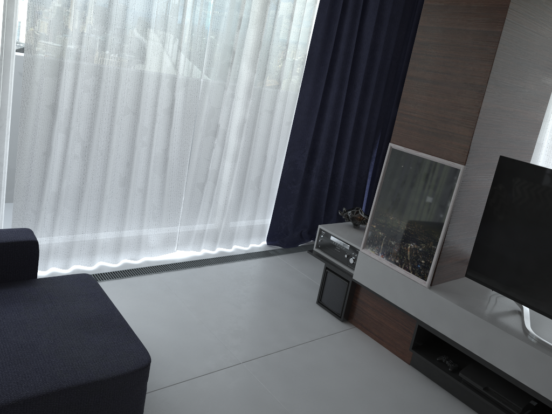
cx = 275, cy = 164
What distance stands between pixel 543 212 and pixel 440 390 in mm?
1103

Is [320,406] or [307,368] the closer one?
[320,406]

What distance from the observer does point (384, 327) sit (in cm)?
290

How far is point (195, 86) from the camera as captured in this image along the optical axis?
10.8 feet

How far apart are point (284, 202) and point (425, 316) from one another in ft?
5.75

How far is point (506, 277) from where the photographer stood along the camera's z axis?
97.8 inches

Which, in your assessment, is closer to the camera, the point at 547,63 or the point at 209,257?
the point at 547,63

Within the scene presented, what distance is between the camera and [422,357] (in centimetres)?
263

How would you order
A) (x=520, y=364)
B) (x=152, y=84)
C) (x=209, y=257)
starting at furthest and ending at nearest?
(x=209, y=257), (x=152, y=84), (x=520, y=364)

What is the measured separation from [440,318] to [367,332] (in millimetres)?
592

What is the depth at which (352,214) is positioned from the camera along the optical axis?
3.38 m

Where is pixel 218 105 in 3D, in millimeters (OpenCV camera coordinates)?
(-412, -420, 3415)

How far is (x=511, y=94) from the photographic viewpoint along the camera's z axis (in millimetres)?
2608

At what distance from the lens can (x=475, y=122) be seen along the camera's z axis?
8.09 feet

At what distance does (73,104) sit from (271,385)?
1.92 meters

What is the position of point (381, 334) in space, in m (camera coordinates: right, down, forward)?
(0.65, 1.04, 2.91)

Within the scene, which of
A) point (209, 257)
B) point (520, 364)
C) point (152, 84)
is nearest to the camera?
point (520, 364)

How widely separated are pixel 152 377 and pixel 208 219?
1522mm

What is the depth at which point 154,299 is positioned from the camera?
2939mm

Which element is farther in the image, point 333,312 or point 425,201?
point 333,312

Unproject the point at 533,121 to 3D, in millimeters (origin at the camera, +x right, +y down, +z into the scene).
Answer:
(1553, -259, 2874)

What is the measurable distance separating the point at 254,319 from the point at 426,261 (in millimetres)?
1090

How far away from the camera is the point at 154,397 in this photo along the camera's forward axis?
2134mm
